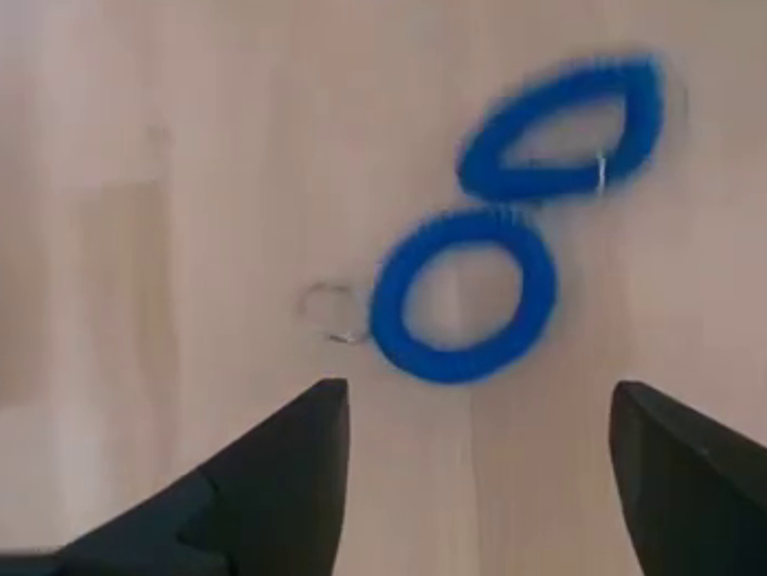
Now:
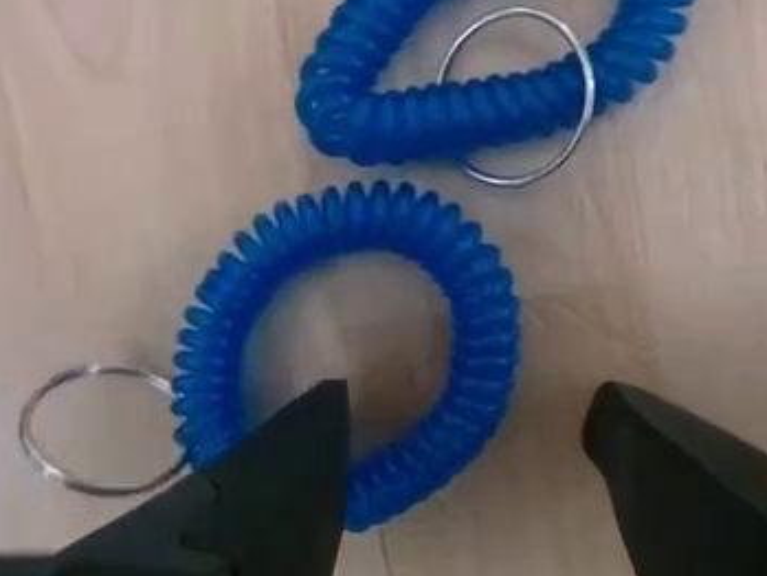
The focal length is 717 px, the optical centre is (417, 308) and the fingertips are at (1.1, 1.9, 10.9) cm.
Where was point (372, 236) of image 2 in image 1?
[487, 232]
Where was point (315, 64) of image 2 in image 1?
[465, 151]
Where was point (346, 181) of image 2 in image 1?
[476, 206]
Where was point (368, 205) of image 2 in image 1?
[486, 216]
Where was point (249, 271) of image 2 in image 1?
[420, 243]
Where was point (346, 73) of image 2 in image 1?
[483, 156]
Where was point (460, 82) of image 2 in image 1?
[538, 169]
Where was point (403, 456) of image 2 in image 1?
[487, 348]
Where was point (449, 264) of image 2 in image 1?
[526, 251]
